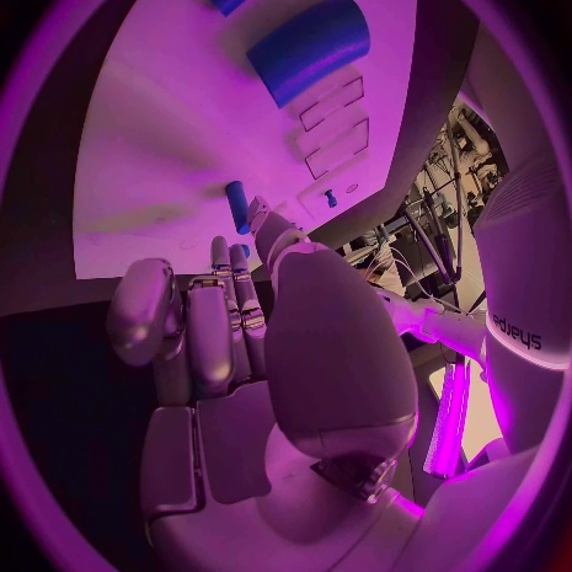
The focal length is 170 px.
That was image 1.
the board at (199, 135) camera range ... 9.0 centimetres
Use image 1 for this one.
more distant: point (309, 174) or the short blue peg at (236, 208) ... point (309, 174)
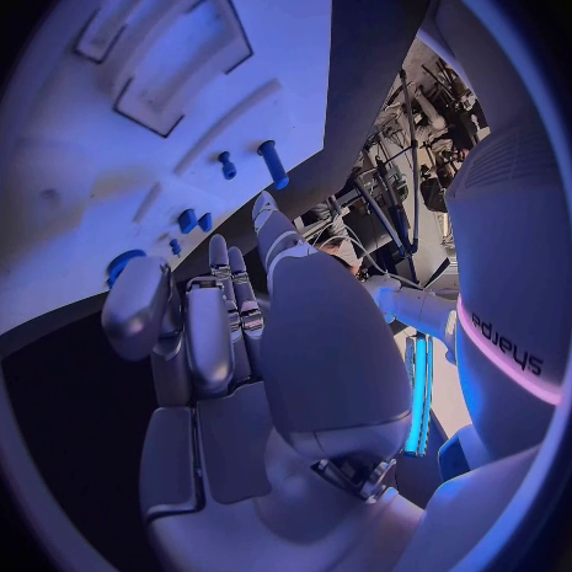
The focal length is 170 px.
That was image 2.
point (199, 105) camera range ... 8.0 centimetres
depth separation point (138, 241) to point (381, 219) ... 42.5 centimetres
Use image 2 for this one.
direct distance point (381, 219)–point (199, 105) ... 68.6 centimetres
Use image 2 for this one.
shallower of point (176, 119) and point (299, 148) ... point (176, 119)
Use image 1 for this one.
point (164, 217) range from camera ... 13.3 centimetres
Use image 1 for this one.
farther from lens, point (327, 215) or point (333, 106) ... point (327, 215)
